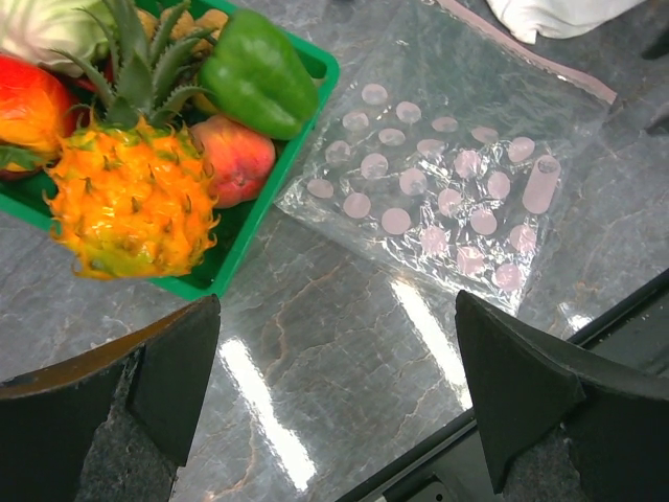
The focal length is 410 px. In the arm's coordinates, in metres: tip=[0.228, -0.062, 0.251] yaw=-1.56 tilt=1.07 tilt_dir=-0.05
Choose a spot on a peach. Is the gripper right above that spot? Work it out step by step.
Peach: pixel (240, 156)
Where the gripper would land: (310, 320)
Gap right in the picture ≈ -0.060 m
Gap up in the picture ≈ 0.130 m
Picture right, in the arm's axes = (cos(yaw), sin(yaw)) = (cos(-1.56), sin(-1.56)) = (0.011, -1.000)
Picture up, in the arm's axes = (-sin(yaw), cos(yaw)) = (1.000, 0.011)
Move = gap right × picture right + gap up × picture up = -0.060 × (0.011, -1.000) + 0.130 × (1.000, 0.011) = (0.129, 0.061) m
Target = tip + move = (0.228, -0.062) + (0.129, 0.061) = (0.357, -0.001) m
Distance to move = √(0.129² + 0.061²) = 0.143 m
Lined up (within 0.02 m)? 0.143 ≥ 0.02, so no
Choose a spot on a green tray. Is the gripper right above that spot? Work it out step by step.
Green tray: pixel (22, 201)
Where the gripper would land: (310, 320)
Gap right in the picture ≈ -0.232 m
Gap up in the picture ≈ 0.094 m
Picture right, in the arm's axes = (cos(yaw), sin(yaw)) = (cos(-1.56), sin(-1.56)) = (0.011, -1.000)
Picture up, in the arm's axes = (-sin(yaw), cos(yaw)) = (1.000, 0.011)
Move = gap right × picture right + gap up × picture up = -0.232 × (0.011, -1.000) + 0.094 × (1.000, 0.011) = (0.091, 0.233) m
Target = tip + move = (0.228, -0.062) + (0.091, 0.233) = (0.319, 0.171) m
Distance to move = √(0.091² + 0.233²) = 0.250 m
Lined up (within 0.02 m)? 0.250 ≥ 0.02, so no
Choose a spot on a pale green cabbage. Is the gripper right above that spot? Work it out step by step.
Pale green cabbage: pixel (36, 26)
Where the gripper would land: (310, 320)
Gap right in the picture ≈ -0.183 m
Gap up in the picture ≈ 0.184 m
Picture right, in the arm's axes = (cos(yaw), sin(yaw)) = (cos(-1.56), sin(-1.56)) = (0.011, -1.000)
Picture up, in the arm's axes = (-sin(yaw), cos(yaw)) = (1.000, 0.011)
Move = gap right × picture right + gap up × picture up = -0.183 × (0.011, -1.000) + 0.184 × (1.000, 0.011) = (0.182, 0.185) m
Target = tip + move = (0.228, -0.062) + (0.182, 0.185) = (0.410, 0.123) m
Distance to move = √(0.182² + 0.185²) = 0.260 m
Lined up (within 0.02 m)? 0.260 ≥ 0.02, so no
